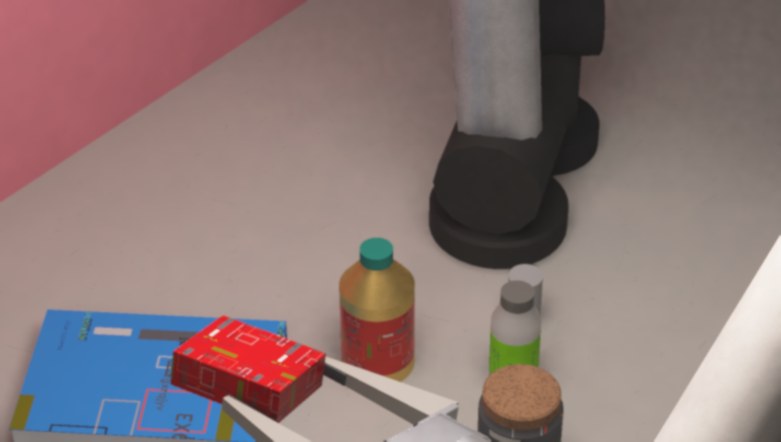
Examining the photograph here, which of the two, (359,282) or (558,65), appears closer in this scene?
(359,282)

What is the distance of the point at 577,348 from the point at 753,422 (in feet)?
2.003

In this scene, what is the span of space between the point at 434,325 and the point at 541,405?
25.8 cm

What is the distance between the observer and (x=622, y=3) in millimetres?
2164

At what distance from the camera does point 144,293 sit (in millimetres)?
1783

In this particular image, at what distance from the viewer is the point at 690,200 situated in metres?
1.885

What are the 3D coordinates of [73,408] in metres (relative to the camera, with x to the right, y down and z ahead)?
(-0.282, 0.166, 1.625)

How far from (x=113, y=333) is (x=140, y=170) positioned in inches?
11.00

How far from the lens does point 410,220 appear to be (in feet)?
6.115

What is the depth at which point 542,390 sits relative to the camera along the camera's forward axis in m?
1.520

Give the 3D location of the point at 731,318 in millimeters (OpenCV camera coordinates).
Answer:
(215, 61, 1152)

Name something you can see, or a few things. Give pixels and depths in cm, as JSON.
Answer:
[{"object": "bottle", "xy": [378, 312], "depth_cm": 162.2}, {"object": "jar", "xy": [520, 405], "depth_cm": 150.7}]

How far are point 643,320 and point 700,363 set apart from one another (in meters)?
0.074

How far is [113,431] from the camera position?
1.604 metres

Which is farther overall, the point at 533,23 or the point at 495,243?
the point at 495,243

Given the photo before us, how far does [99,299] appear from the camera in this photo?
1776 mm

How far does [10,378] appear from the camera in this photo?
169.6 centimetres

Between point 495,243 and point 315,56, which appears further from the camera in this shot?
point 315,56
